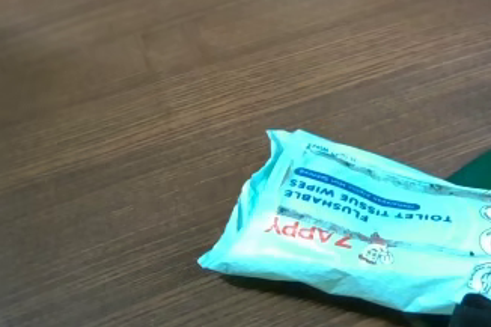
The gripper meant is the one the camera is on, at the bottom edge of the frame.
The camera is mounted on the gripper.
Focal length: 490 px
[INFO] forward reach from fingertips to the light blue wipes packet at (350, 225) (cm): 8.1
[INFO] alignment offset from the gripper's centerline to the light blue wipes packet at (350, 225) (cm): right 5.5, down 3.3
